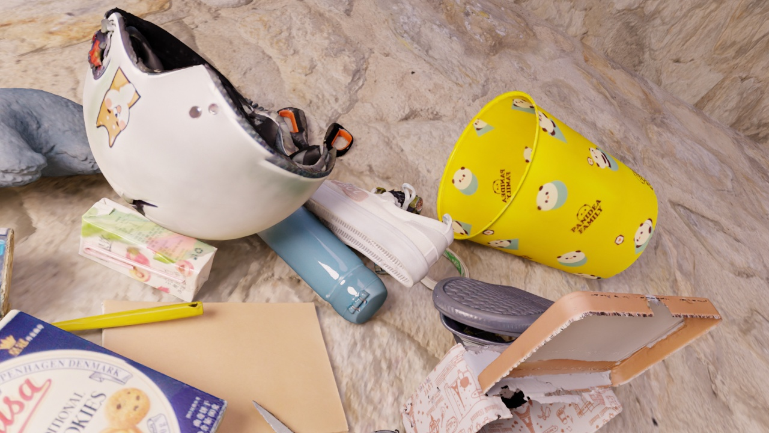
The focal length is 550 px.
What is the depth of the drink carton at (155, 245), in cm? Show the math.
Endpoints: (81, 219), (208, 276)
Actual span ≈ 13.8 cm
Span in pixels = sqrt((208 - 81)^2 + (276 - 219)^2) = 139 px
Distance from the camera = focal length * actual span / span in pixels = 550 * 13.8 / 139 = 54.6 cm
